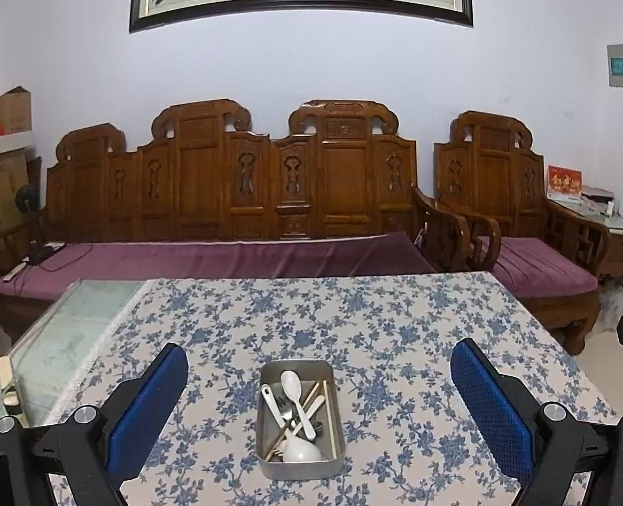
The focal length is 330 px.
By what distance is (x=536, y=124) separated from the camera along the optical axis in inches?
56.75

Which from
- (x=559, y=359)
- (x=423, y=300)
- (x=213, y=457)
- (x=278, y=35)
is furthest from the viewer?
(x=278, y=35)

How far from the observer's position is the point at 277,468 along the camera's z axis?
1.195ft

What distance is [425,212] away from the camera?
1368 millimetres

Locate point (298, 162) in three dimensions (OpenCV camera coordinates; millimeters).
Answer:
(-60, -429, 1514)

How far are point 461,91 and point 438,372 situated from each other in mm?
1461

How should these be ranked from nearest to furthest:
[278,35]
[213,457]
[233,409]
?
[213,457], [233,409], [278,35]

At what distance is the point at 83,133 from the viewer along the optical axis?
1451mm

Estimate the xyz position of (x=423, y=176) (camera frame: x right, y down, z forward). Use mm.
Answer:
(577, -394, 1592)

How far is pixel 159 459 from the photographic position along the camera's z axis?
0.394 metres

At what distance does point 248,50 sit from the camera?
1.360 metres

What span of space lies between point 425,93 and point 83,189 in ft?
6.261

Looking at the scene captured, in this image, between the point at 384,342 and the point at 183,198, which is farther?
the point at 183,198

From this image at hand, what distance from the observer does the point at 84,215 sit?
5.021ft

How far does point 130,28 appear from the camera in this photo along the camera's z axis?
49.47 inches

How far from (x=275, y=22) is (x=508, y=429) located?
171.6cm

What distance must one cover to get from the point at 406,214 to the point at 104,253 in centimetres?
151.7

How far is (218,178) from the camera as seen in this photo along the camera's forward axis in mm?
1519

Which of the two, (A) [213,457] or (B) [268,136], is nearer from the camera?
(A) [213,457]

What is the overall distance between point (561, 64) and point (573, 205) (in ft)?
2.890

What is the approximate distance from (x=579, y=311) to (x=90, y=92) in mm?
2719

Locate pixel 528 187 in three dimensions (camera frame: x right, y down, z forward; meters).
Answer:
(1.199, -0.365, 1.508)
